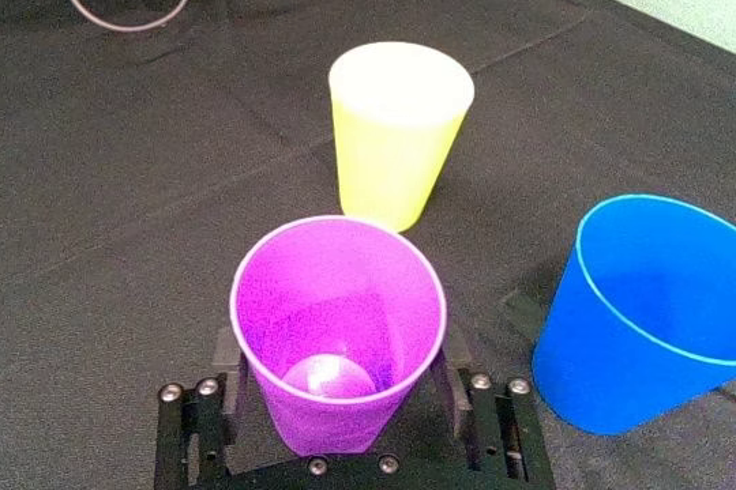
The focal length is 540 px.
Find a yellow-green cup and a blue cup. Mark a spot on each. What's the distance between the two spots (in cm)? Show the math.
Yellow-green cup: pixel (401, 95), depth ≈ 25.0 cm
Blue cup: pixel (637, 339), depth ≈ 15.4 cm
Offset in the image plane ≈ 9.8 cm
Depth offset = 25.0 − 15.4 = 9.6 cm
Total distance = √(offset in the image plane² + depth offset²) = √(9.8² + 9.6²) = 13.7 cm
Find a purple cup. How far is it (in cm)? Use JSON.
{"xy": [337, 302], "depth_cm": 19.0}
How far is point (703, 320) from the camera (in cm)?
19.3
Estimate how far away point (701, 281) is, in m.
0.192
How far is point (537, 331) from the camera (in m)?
0.242
